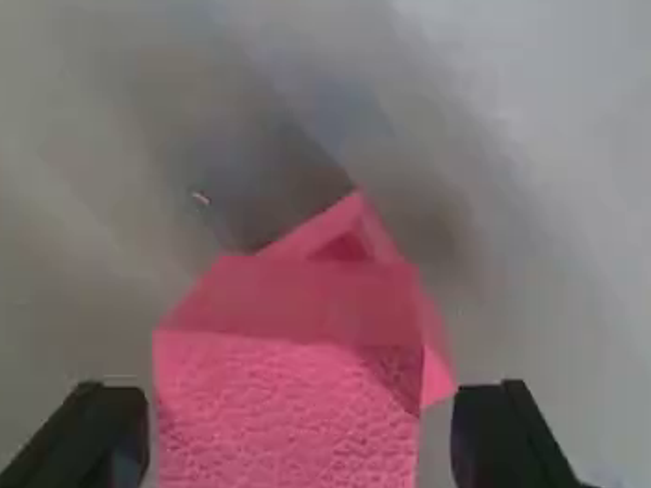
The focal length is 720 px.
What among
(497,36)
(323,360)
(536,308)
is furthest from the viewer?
(536,308)

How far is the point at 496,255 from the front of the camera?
27.3 centimetres

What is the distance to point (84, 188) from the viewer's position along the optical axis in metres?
0.28

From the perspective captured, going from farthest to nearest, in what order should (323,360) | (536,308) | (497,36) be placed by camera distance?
(536,308), (497,36), (323,360)

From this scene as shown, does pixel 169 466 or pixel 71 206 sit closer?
pixel 169 466

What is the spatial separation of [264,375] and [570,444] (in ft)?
0.59

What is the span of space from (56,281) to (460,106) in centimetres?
17.2

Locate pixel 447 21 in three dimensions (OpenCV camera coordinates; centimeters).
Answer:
(4.4, -8.0, 25.1)

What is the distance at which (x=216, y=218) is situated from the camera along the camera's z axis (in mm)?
278

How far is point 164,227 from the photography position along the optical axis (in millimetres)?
281

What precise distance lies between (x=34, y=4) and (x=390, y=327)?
0.19 m

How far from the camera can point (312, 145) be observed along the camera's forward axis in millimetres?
267

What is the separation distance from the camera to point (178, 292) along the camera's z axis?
288 mm

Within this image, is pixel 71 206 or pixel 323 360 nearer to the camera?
pixel 323 360

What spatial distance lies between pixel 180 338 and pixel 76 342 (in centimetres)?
15.6

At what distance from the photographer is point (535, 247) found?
0.27 metres

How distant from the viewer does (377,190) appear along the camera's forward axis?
270 millimetres

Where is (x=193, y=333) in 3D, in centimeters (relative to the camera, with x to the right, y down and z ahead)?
(-2.8, 1.9, 15.8)

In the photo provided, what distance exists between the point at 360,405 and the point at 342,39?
146 millimetres

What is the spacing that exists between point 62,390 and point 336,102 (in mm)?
163

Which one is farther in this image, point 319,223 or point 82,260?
point 82,260

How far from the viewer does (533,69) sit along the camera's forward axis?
253 mm

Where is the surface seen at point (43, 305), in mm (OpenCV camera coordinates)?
(-113, 24, 294)
